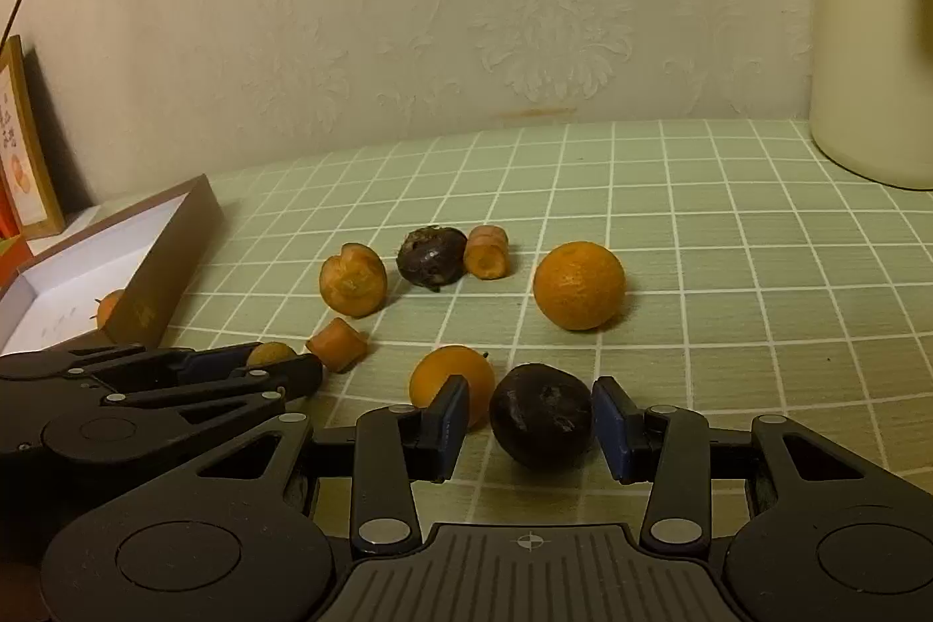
(1) Can I get the width of the orange fruit near column 581, row 284? Measure in cm. Return JSON.
Solution: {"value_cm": 3.9}
(2) the dark round fruit near column 540, row 407 or the orange fruit near column 581, row 284 nearer to camera
Return JSON.
Solution: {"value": "dark round fruit"}
(3) Tell me how far into the scene the cream thermos jug sits, measured from the camera. Measure in cm. Return JSON.
Solution: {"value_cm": 20.4}
